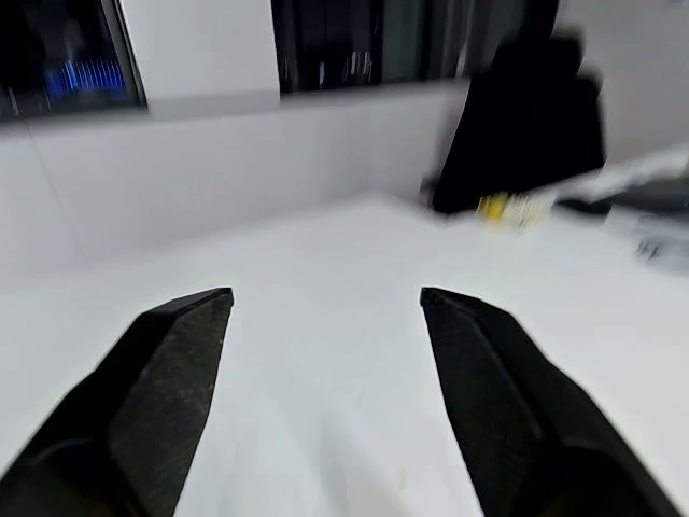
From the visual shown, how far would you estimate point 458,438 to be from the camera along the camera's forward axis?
3.09 inches

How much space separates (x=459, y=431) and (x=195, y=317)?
6.9cm

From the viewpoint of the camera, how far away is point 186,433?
0.238ft

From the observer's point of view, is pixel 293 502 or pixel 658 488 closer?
pixel 658 488

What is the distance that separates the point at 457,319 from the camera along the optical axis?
0.079 metres

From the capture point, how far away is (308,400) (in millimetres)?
312

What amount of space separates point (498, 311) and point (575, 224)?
2.308ft

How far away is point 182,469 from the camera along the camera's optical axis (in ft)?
0.233

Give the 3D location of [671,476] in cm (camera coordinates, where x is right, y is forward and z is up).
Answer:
(24.6, 23.1, -14.5)

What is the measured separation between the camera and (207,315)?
85 mm

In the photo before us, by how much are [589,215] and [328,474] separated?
707mm

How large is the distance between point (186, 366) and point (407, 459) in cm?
23.8

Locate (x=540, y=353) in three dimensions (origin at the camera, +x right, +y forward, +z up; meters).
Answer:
(0.039, 0.062, -0.014)

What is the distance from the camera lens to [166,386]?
0.214 feet

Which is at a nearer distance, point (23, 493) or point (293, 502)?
point (23, 493)

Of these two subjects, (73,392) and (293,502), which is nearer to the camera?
(73,392)

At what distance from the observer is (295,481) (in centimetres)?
24.8

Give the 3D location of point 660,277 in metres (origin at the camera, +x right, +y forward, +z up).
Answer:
(0.458, 0.457, 0.001)

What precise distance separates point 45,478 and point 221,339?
0.163ft

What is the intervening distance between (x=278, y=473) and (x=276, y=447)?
0.021 m

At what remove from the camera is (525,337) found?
2.61 inches
